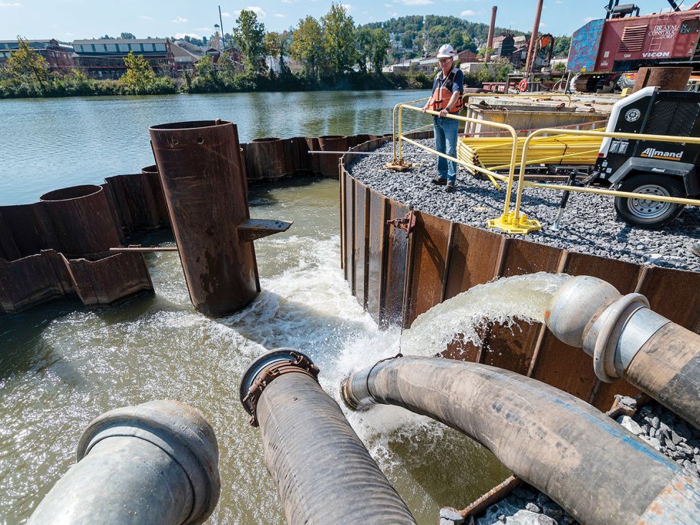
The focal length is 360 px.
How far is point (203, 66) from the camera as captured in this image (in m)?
76.0

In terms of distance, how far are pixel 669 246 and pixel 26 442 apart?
8.84 meters

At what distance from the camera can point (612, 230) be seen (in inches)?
201

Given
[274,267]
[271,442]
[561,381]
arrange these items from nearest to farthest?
[271,442]
[561,381]
[274,267]

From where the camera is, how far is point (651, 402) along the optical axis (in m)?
3.24

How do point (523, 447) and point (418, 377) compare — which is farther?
point (418, 377)

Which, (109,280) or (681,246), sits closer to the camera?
(681,246)

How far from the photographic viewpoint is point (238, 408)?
5409mm

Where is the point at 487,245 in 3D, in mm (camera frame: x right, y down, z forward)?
(1720, -214, 4555)

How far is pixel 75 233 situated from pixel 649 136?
9.92 m

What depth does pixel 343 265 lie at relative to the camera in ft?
29.2

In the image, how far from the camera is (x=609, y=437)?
2219mm

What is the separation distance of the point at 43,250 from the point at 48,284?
81 centimetres

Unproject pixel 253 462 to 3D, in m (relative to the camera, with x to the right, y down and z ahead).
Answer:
(-1.26, 2.60, 4.66)

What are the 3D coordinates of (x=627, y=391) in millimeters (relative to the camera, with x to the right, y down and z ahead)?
(3124, 1448, 4126)

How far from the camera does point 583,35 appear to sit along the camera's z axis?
2448 centimetres

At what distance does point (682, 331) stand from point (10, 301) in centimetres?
1052

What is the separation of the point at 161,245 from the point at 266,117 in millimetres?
28149

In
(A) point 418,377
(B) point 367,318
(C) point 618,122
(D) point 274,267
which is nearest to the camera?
(A) point 418,377

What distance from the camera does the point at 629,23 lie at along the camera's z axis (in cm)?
2164

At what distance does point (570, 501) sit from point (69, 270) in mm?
8759

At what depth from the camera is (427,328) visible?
16.7 ft

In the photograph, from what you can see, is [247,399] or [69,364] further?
[69,364]
